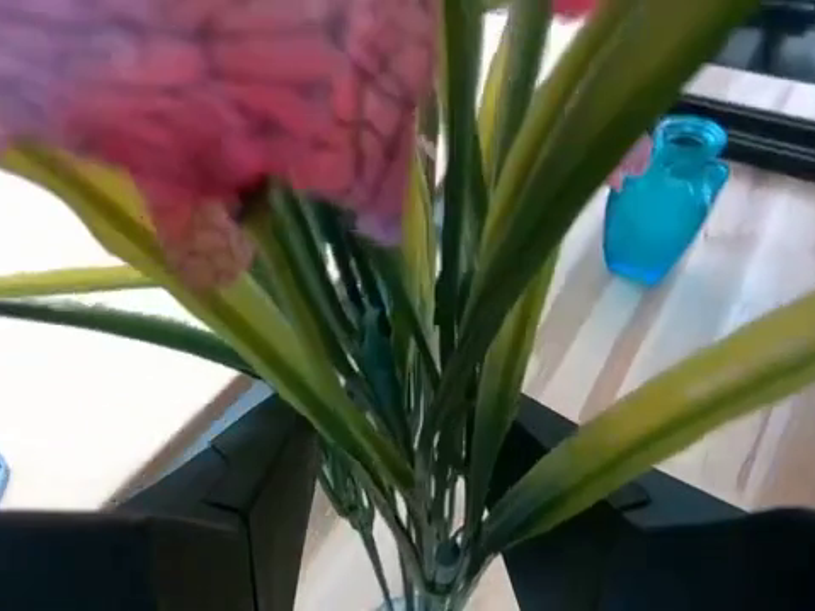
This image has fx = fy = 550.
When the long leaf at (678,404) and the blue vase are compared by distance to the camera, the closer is the long leaf.
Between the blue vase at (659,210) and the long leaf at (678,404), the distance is 39.2 centimetres.
